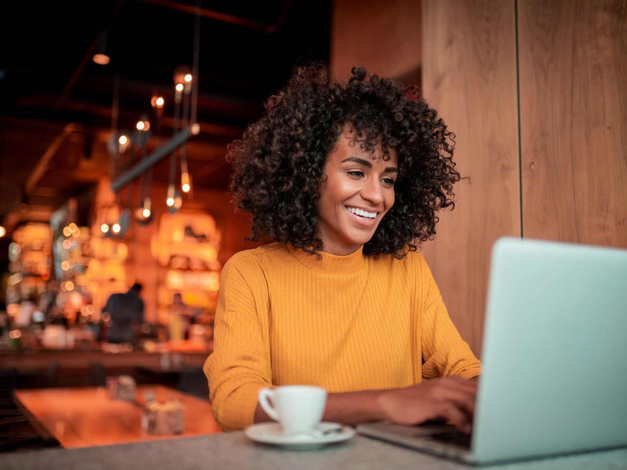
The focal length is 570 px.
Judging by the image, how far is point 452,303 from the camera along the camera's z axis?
2293mm

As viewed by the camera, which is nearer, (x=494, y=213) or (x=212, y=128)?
(x=494, y=213)

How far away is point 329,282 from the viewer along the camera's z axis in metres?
1.52

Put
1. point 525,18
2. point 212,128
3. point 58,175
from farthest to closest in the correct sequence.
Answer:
point 58,175 > point 212,128 > point 525,18

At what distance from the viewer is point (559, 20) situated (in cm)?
186

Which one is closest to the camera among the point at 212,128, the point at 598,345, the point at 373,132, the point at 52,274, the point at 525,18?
the point at 598,345

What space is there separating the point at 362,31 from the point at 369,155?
245cm

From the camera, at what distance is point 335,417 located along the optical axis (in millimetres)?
1028

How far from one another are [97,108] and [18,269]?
10207mm

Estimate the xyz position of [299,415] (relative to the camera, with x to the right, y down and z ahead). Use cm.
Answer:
(-2, 27, 85)

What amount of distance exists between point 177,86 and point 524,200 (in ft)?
8.77

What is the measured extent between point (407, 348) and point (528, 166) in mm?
846

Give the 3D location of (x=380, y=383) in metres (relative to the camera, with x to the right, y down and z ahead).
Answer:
(0.18, 0.39, 1.48)

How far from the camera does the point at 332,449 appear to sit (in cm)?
84

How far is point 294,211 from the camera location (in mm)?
1588

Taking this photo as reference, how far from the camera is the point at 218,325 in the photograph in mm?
1339

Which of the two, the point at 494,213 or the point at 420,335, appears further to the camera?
the point at 494,213

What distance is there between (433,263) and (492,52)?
34.9 inches

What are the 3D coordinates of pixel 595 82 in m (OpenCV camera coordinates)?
(0.86, -0.47, 1.71)

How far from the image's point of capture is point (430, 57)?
2552 millimetres

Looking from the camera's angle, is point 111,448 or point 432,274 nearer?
point 111,448

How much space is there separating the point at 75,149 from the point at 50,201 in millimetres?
4681

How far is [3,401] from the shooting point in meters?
4.34
